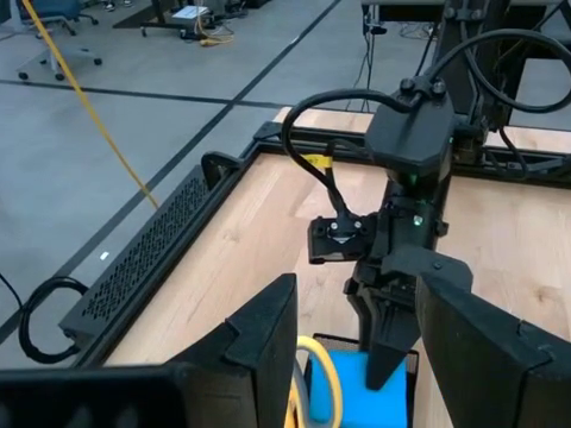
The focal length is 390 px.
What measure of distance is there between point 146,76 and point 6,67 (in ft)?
5.144

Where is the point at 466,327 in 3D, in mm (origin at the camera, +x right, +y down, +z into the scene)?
(35, 22, 71)

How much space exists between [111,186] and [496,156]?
2.131 m

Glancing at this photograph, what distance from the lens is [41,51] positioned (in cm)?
414.1

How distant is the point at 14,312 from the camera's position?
65.56 inches

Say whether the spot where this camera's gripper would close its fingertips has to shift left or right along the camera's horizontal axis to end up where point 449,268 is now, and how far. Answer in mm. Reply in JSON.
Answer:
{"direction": "right", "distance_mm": 85}

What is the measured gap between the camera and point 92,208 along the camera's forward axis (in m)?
2.126

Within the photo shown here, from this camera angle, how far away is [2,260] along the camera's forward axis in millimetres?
1906

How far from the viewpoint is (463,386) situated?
2.92 inches

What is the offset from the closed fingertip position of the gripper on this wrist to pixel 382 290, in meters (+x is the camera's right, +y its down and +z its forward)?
(0.053, 0.038, 0.179)

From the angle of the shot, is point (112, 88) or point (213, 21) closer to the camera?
point (112, 88)

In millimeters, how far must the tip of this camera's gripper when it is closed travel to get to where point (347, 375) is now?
219

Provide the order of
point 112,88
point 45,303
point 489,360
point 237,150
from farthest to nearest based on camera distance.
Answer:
point 112,88
point 237,150
point 45,303
point 489,360

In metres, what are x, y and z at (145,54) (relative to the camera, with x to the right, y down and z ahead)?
(-1.344, -1.552, 3.873)

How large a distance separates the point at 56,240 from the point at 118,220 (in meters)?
0.290

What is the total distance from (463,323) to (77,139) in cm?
306.4

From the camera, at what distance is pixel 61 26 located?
455.0cm

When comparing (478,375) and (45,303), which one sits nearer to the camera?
(478,375)

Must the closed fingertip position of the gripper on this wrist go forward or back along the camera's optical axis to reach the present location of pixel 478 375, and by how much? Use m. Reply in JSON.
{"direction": "back", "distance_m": 0.040}

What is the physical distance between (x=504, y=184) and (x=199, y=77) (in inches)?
121.82

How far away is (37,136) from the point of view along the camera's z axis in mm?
2824

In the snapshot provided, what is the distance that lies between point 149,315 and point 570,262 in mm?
532

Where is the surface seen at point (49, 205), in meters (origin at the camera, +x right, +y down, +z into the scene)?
(-1.269, -0.048, 2.198)

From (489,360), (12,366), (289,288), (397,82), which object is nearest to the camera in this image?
(489,360)

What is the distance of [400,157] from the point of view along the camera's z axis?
26.2 centimetres

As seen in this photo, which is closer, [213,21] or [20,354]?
[20,354]

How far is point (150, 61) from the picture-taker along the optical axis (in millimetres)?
3715
